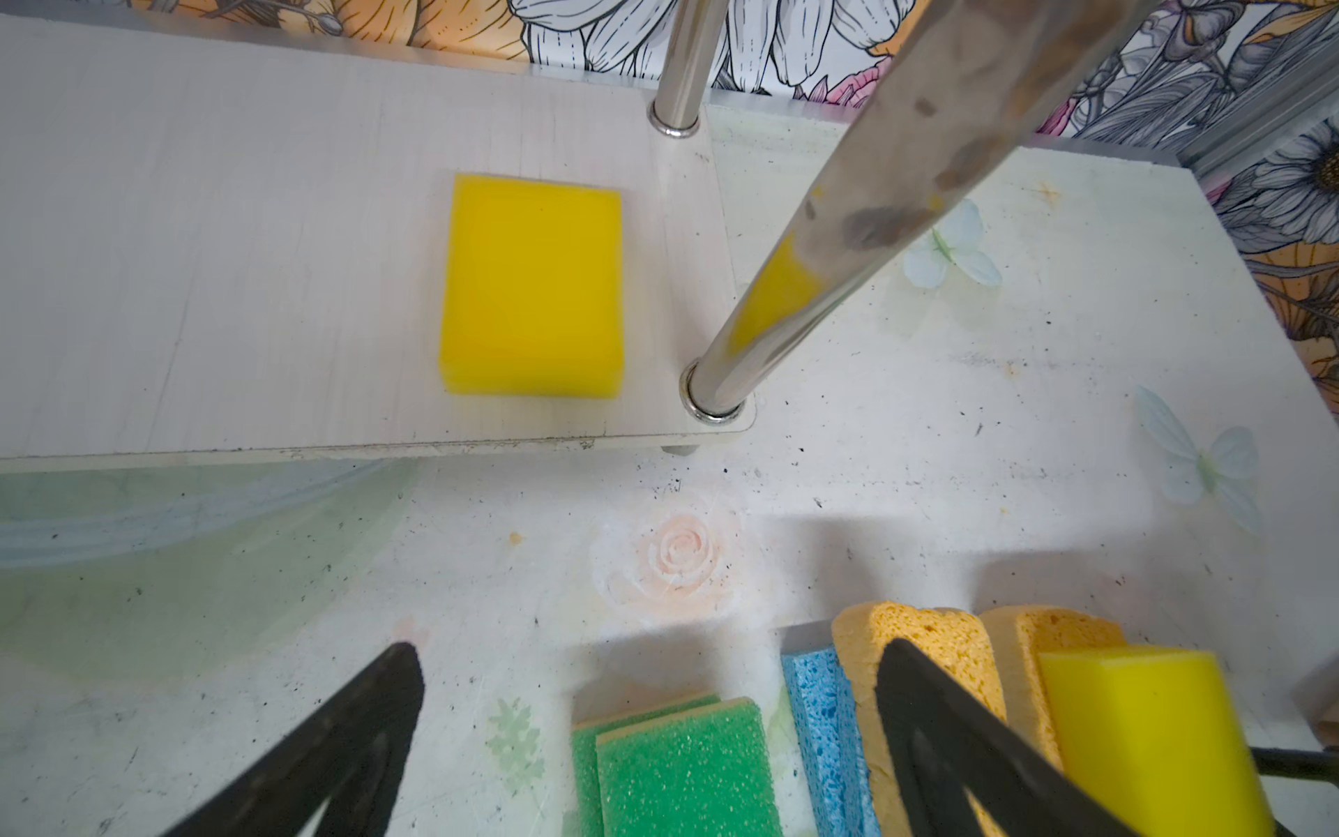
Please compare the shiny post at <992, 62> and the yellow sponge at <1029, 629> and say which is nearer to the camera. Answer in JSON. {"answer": "shiny post"}
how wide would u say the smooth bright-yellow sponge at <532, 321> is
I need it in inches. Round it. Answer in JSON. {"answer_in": 3}
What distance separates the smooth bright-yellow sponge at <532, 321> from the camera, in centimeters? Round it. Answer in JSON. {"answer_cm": 18}
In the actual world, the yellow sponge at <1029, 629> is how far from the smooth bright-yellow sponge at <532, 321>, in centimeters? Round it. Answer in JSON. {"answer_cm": 29}
